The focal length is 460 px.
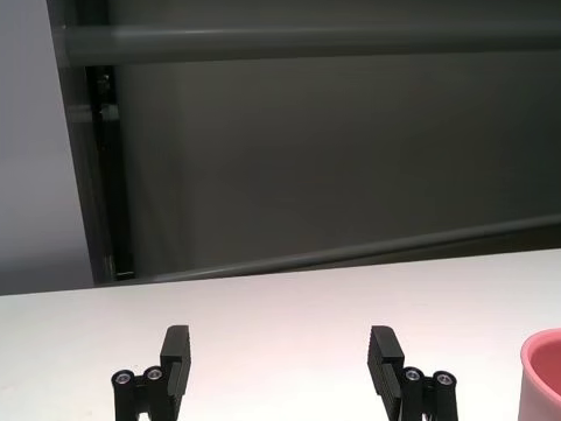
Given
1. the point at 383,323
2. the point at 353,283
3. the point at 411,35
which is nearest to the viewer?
the point at 383,323

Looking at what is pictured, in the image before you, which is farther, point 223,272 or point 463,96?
point 463,96

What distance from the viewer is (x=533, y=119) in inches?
42.04

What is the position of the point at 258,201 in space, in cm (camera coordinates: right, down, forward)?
(-4.5, -1.8, 90.8)

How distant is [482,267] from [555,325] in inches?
4.28

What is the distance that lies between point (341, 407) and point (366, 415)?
0.02 meters

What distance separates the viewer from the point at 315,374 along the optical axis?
1.054 feet

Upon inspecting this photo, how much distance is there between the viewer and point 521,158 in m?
1.09

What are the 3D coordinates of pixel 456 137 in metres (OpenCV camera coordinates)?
(0.382, -0.160, 1.015)

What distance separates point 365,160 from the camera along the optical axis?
3.141 ft

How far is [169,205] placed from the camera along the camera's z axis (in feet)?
2.82

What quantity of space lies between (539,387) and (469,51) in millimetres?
668

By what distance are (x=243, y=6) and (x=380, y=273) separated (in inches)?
21.66

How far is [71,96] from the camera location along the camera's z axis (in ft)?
1.66

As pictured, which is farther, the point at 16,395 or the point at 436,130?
the point at 436,130

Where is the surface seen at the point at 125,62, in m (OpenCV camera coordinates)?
(-0.194, -0.186, 0.563)

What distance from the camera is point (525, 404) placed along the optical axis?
0.665 feet

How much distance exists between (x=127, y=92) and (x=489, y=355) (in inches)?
27.17

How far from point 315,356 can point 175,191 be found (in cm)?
57.6

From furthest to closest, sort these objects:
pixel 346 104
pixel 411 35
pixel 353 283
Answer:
pixel 346 104 > pixel 411 35 > pixel 353 283

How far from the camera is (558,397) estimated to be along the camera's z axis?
0.604ft

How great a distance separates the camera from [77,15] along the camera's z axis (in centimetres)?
74.8

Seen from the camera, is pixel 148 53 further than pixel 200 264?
No
